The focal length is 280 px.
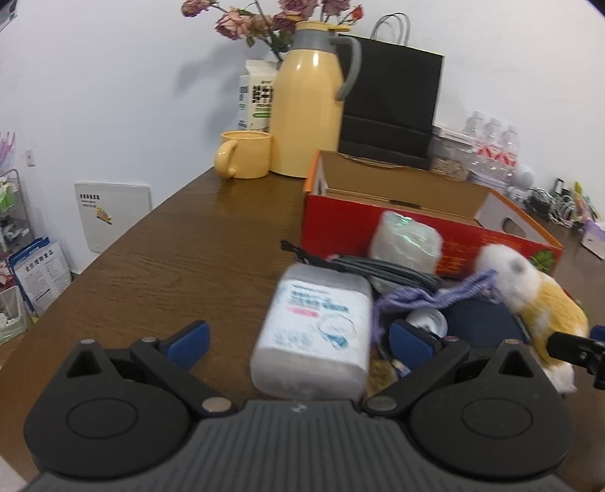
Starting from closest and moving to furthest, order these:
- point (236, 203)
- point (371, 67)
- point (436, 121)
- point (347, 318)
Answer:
1. point (347, 318)
2. point (236, 203)
3. point (371, 67)
4. point (436, 121)

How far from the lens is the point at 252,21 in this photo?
48.4cm

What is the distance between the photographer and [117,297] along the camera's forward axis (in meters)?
0.209

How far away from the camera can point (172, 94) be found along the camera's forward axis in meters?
0.692

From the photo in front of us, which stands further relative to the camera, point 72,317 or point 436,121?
point 436,121

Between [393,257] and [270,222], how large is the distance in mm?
191

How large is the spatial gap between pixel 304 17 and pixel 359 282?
1.781ft

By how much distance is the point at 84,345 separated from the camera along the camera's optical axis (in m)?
0.074

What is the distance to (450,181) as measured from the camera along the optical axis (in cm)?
43.3

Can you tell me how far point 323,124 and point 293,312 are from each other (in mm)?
418

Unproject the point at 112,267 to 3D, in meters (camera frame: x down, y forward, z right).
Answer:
(0.015, 0.241, -0.191)

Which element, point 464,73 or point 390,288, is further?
point 464,73

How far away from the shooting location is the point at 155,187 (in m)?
0.859

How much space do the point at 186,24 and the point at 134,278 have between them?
31.20 inches

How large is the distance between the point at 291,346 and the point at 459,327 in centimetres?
12.3

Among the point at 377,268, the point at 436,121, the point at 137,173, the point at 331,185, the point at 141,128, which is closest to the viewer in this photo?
the point at 377,268

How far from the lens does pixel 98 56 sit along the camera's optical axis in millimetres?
613

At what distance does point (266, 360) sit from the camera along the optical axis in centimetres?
13.9

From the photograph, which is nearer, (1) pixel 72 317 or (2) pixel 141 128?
(1) pixel 72 317

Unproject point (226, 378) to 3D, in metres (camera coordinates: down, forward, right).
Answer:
(0.080, 0.164, -0.047)

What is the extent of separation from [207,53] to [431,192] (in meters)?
0.697

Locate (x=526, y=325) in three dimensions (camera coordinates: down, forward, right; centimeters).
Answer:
(6.1, 17.5, 19.0)

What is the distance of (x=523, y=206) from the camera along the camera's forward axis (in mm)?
662
